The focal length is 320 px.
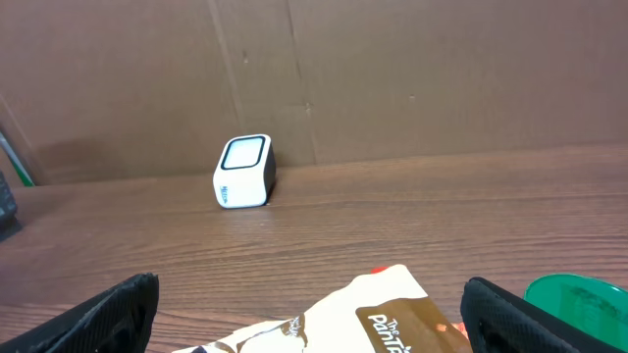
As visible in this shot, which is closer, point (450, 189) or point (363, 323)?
point (363, 323)

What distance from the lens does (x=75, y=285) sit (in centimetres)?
42.3

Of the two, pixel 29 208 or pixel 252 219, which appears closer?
pixel 252 219

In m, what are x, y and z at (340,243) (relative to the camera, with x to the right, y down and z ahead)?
(0.038, 0.087, 0.406)

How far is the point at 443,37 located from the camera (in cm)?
50.9

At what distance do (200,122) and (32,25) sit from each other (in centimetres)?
40.6

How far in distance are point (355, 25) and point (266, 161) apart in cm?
27.1

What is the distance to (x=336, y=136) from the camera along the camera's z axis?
24.52 inches

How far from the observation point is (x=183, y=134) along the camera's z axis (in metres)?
0.70

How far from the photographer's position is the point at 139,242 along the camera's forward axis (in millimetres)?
496

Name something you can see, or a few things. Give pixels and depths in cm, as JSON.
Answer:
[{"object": "scanner", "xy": [243, 172], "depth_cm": 52.0}, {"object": "brown cardboard wall", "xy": [314, 68], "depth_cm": 57.4}, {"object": "bag", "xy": [393, 314], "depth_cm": 24.0}]

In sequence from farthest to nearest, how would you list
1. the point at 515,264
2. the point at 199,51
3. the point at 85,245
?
the point at 199,51 → the point at 85,245 → the point at 515,264

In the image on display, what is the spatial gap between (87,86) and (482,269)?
32.52 inches

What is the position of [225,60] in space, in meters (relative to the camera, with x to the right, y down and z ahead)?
(-0.164, -0.219, 0.604)

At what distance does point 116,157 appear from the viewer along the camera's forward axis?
0.77m

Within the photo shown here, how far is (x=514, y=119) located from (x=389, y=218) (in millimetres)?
302

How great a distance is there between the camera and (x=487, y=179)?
1.582 ft

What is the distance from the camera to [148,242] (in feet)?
1.61
